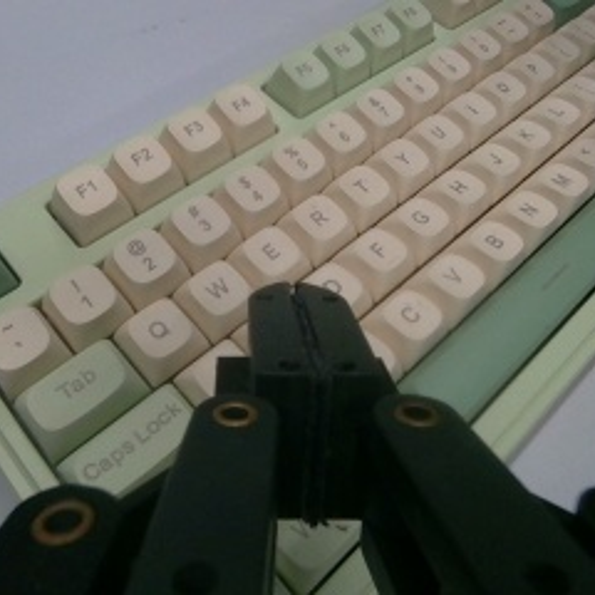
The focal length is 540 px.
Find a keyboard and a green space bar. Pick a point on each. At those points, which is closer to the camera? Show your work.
Keyboard: at (474, 164), depth: about 17.0 cm
Green space bar: at (464, 373), depth: about 13.3 cm
Depths: 13.3 < 17.0
Closer to the camera: green space bar
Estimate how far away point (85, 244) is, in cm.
15.2
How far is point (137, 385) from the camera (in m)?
0.13
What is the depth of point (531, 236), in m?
0.16
